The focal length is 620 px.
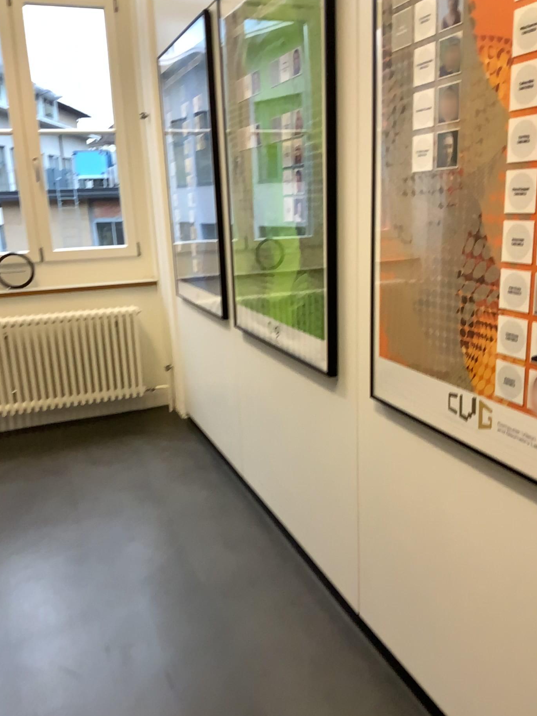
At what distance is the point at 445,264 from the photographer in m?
1.31

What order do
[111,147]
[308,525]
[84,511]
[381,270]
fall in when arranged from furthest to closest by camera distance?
[111,147]
[84,511]
[308,525]
[381,270]

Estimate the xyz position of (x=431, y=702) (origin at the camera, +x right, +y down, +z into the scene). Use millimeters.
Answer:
(444, 938, 1702)

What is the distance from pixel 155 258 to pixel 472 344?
317 cm

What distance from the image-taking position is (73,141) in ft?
13.0

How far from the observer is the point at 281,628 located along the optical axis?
2.06 metres

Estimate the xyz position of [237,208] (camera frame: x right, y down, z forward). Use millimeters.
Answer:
(-122, -592, 2476)

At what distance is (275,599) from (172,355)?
6.42ft

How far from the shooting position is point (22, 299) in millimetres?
3960

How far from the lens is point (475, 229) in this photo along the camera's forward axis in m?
1.26

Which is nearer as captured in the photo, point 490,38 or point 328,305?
point 490,38

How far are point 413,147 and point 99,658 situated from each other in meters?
1.75

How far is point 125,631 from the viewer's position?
6.85 feet

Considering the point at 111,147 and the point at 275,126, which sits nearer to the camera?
the point at 275,126

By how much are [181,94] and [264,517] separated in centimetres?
196

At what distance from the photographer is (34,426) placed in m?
4.00

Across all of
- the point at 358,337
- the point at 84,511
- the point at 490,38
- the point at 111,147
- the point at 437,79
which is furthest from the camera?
the point at 111,147

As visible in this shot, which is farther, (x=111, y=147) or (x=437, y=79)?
(x=111, y=147)

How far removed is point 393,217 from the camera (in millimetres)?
1486

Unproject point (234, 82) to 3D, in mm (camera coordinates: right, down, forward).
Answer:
(-127, -1038, 2350)

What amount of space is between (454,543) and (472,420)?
365 mm

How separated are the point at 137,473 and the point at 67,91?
7.84 feet

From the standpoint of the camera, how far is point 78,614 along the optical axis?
2190 millimetres
